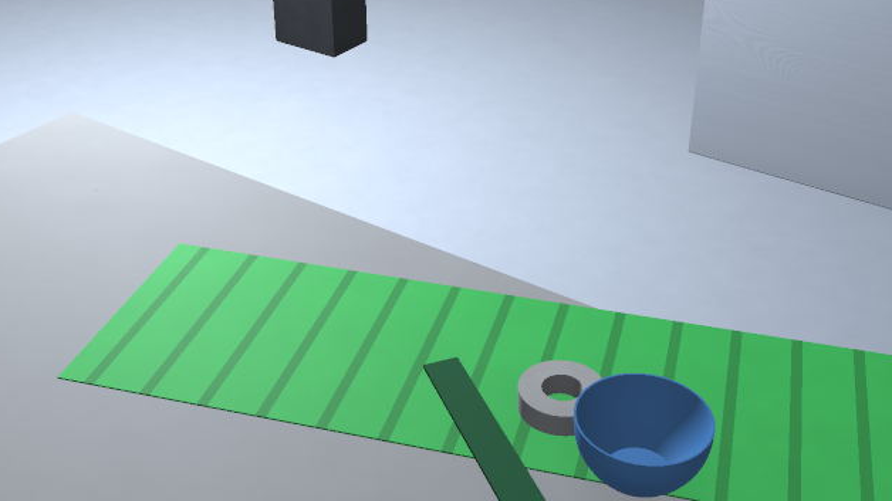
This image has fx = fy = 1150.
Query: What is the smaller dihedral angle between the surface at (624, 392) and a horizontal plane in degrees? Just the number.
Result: 80
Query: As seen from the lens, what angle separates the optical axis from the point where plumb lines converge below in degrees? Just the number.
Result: 58
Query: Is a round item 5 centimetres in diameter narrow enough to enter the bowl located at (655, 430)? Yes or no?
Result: yes
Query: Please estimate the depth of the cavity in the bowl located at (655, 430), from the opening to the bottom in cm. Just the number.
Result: 5
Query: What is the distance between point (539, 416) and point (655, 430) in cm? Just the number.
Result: 9
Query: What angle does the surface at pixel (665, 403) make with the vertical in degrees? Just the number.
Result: 16
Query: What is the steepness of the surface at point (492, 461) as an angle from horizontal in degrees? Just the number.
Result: 0
